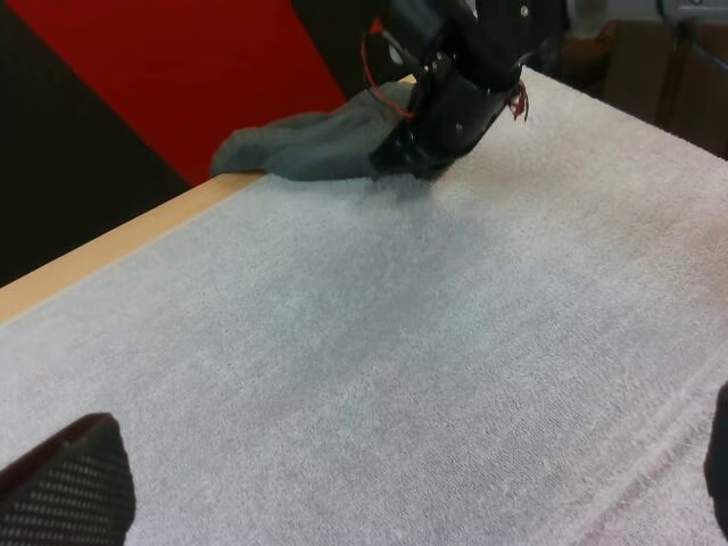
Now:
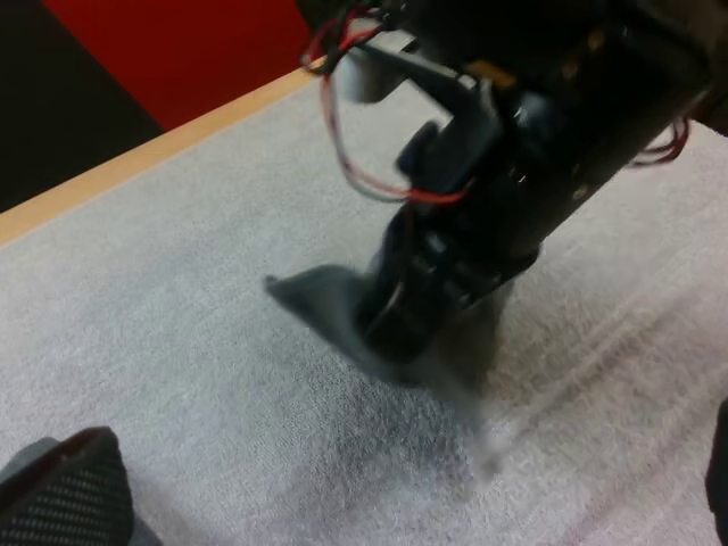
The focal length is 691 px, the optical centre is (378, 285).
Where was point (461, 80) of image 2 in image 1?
moved
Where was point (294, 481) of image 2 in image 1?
out of view
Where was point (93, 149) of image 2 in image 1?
[111, 199]
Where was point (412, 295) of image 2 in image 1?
moved
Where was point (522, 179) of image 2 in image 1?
moved
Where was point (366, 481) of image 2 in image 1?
out of view
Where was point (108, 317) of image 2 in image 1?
[126, 399]
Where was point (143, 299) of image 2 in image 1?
[164, 378]
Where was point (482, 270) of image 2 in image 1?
moved
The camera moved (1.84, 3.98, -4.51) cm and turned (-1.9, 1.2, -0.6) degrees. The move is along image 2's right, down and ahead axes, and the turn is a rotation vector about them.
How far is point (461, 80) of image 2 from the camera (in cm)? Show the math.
In image 1: it moved, so can't triangulate
Depth: about 28.9 cm
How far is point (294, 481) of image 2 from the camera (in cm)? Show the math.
In image 1: out of view, so can't triangulate
Depth: about 47.3 cm
